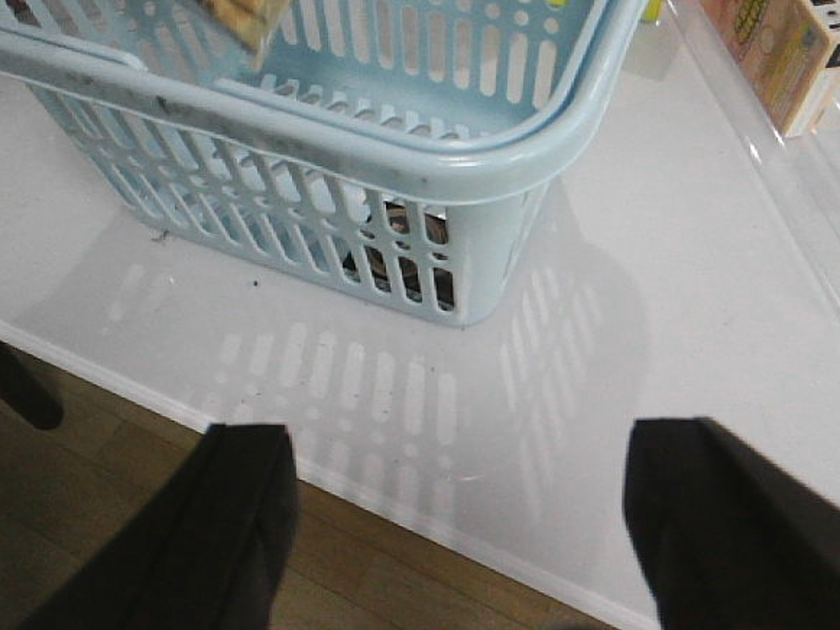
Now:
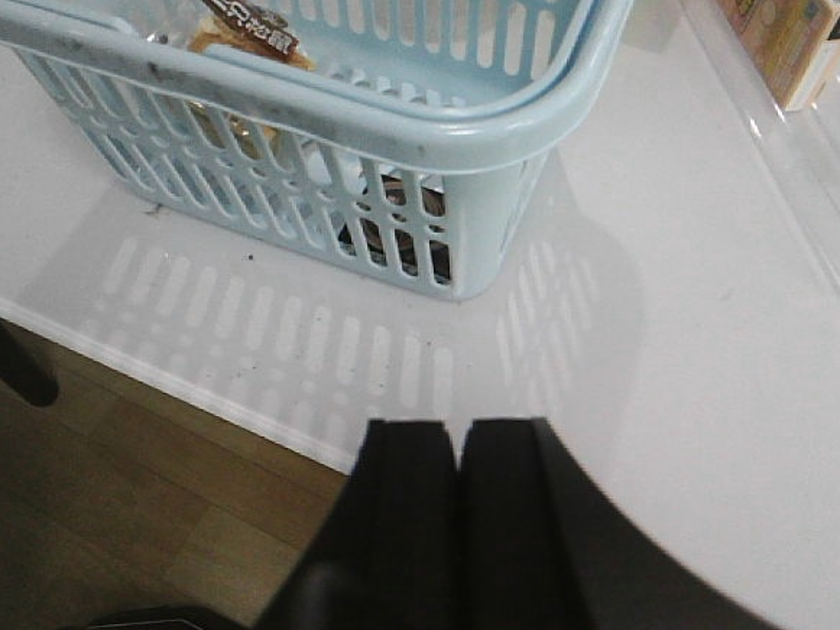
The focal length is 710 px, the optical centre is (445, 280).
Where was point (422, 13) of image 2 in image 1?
[426, 43]
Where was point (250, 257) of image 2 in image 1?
[256, 284]
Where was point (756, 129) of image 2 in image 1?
[757, 154]
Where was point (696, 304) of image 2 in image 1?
[699, 329]
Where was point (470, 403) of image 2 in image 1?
[474, 430]
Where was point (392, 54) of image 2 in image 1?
[397, 82]
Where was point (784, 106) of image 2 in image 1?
[784, 132]
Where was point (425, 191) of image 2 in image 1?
[429, 218]
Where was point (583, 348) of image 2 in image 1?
[586, 374]
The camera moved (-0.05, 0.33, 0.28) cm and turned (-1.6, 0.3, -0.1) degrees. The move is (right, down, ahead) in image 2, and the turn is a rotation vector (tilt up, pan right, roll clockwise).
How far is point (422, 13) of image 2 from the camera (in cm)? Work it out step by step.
In image 1: (426, 43)
Lens distortion: small
With the camera's turn undone = (426, 43) rotated by (1.6, -0.3, 0.1) degrees = (423, 21)
Shift in y = 21 - 13 = 8 px, too small to triangulate
Depth by eye ~ 46.9 cm
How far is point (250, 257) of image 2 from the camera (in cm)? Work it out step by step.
In image 1: (256, 284)
Lens distortion: small
With the camera's turn undone = (256, 284) rotated by (1.6, -0.3, 0.1) degrees = (252, 264)
Shift in y = 264 - 257 = 7 px, too small to triangulate
Depth by eye ~ 44.4 cm
